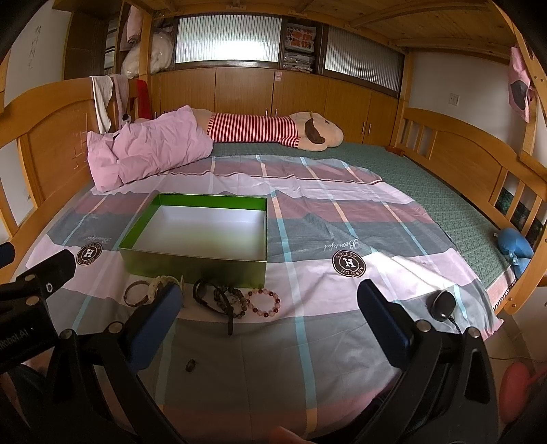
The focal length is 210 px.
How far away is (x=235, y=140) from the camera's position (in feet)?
3.75

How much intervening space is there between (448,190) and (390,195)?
0.66 metres

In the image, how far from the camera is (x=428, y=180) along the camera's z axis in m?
1.02

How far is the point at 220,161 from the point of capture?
87.1 cm

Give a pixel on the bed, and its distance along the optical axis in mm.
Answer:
(342, 328), 308 mm

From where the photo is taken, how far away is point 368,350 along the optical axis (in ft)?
0.88

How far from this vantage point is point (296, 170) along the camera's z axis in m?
0.84

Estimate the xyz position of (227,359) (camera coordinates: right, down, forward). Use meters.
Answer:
(-0.062, 0.199, 0.254)

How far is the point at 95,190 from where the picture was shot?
60.0cm

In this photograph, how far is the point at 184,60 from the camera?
103.3cm

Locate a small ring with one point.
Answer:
(190, 364)

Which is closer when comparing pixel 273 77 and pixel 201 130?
pixel 201 130

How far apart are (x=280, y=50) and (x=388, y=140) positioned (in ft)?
3.82

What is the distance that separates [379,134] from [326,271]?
1593 millimetres

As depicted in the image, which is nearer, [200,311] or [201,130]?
[200,311]

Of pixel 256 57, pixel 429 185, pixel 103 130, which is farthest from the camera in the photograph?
pixel 256 57

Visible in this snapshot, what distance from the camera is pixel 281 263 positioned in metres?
0.43

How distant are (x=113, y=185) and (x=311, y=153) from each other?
972 millimetres

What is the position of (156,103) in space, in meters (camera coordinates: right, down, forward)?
(-0.776, -0.807, 1.109)

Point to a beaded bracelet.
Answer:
(264,302)
